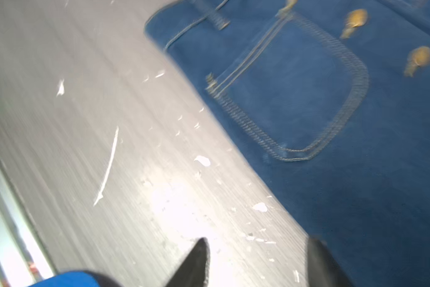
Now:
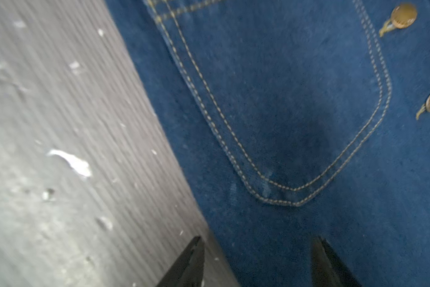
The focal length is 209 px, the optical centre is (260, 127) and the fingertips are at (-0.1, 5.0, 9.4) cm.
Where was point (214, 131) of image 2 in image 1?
[249, 132]
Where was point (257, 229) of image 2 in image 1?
[285, 175]
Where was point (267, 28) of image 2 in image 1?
[265, 74]
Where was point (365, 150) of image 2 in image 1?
[358, 115]
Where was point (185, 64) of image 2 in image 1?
[232, 108]
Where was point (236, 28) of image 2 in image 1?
[249, 83]
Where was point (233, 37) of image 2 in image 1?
[249, 87]
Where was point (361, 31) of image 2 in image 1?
[325, 45]
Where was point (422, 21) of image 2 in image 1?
[373, 13]
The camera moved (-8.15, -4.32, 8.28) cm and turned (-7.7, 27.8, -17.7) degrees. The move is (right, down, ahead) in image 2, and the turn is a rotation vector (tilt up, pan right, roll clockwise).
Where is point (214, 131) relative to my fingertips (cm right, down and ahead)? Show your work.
In image 1: (249, 132)
Lens distortion: small
With the camera's turn undone = (249, 132) rotated by (7.7, -27.8, 17.7) degrees = (140, 80)
Parallax in x = 140 - 214 = -74 px
Pixels from centre = 140 - 260 = -120 px
Depth = (focal length · move right - pixels from centre · move ahead) / parallax = (209 · (-8.15) - (-120) · 8.28) / (-74) = (-1703.35 - (-993.6)) / (-74) = -709.75 / (-74) = 9.6 cm
Right of the camera = (x - centre x) · depth / focal length = (214 - 260) · 9.6 / 209 = -2.1 cm
Down from the camera = (y - centre y) · depth / focal length = (131 - 127) · 9.6 / 209 = 0.2 cm
Offset = (right, down, depth) - fingertips = (-2.1, 0.2, 9.6) - (-0.1, 5.0, 9.4) = (-2.0, -4.8, 0.2) cm
Between the fingers? no
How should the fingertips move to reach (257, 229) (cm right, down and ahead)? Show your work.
In image 1: (285, 175)
Lens distortion: small
With the camera's turn undone = (285, 175) rotated by (7.7, -27.8, 17.7) degrees = (169, 138)
Parallax in y = 138 - 229 = -91 px
Pixels from centre = 138 - 127 = 11 px
Depth = (focal length · move down - pixels from centre · move ahead) / parallax = (209 · (-4.32) - 11 · 8.28) / (-91) = (-902.88 - 91.08) / (-91) = -993.96 / (-91) = 10.9 cm
Right of the camera ≈ -0.1 cm
Down from the camera ≈ 5.0 cm
Offset = (right, down, depth) - fingertips = (-0.1, 5.0, 10.9) - (-0.1, 5.0, 9.4) = (0.0, 0.0, 1.5) cm
Between the fingers? maybe
